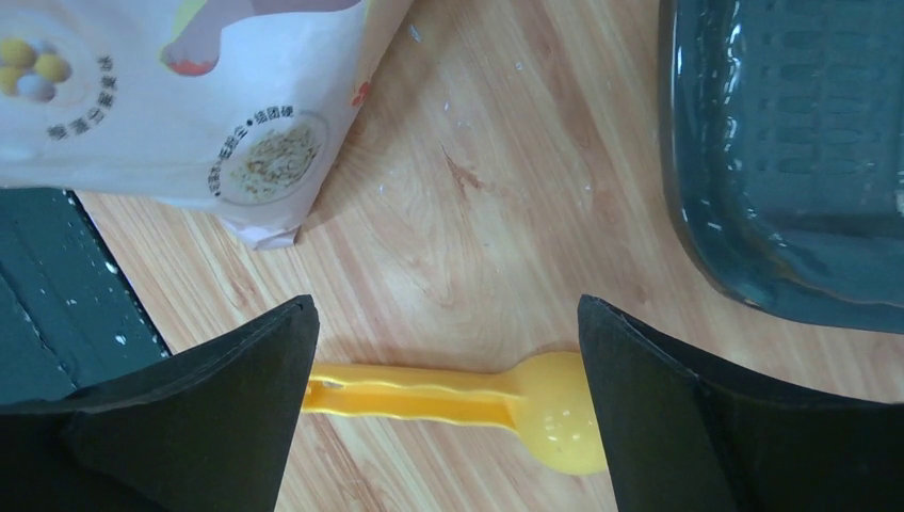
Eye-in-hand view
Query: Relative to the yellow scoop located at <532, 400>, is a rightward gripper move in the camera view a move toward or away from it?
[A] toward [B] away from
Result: [A]
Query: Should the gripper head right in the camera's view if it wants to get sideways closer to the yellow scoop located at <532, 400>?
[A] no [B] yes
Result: [B]
